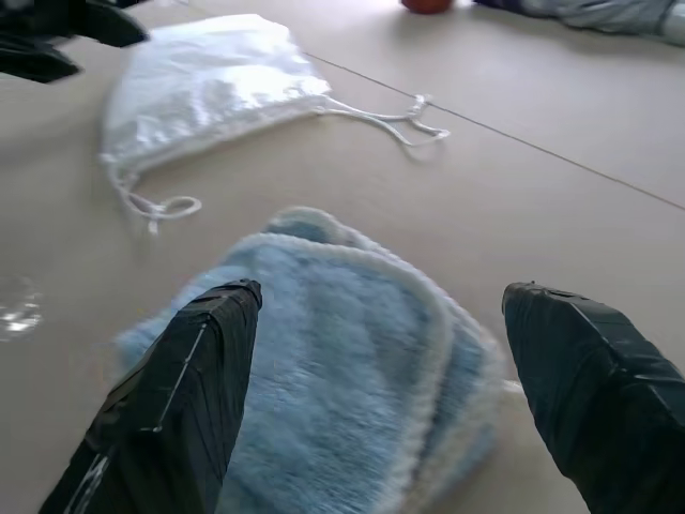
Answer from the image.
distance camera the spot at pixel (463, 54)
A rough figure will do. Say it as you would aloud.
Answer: Forty centimetres.
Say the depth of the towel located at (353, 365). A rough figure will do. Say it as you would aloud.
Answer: Sixteen centimetres.
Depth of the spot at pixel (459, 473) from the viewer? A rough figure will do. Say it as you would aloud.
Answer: Sixteen centimetres.
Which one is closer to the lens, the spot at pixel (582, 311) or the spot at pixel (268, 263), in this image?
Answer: The spot at pixel (582, 311).
